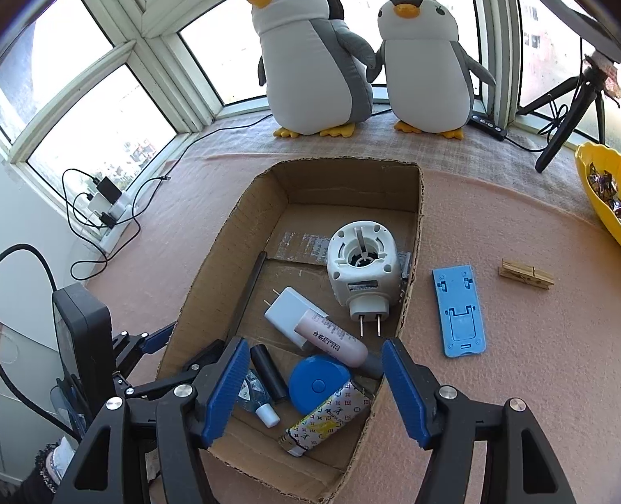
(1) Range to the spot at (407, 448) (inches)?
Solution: 5.4 inches
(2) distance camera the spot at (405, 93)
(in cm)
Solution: 27.8 centimeters
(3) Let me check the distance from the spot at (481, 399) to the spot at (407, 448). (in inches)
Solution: 2.7 inches
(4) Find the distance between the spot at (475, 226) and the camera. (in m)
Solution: 0.217 meters
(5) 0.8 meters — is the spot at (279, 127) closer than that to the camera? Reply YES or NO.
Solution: YES
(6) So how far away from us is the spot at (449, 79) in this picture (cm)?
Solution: 22.8 centimeters
